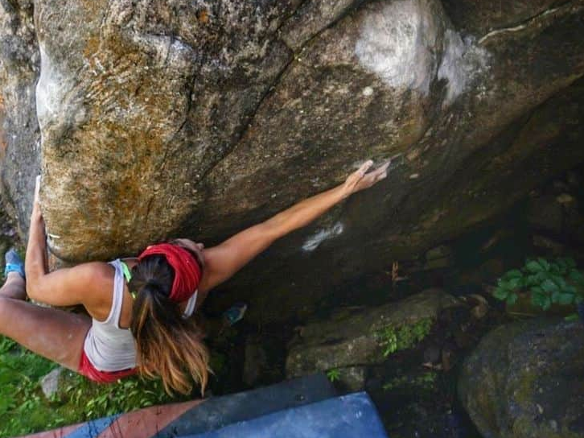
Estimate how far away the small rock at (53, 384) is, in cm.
459.0
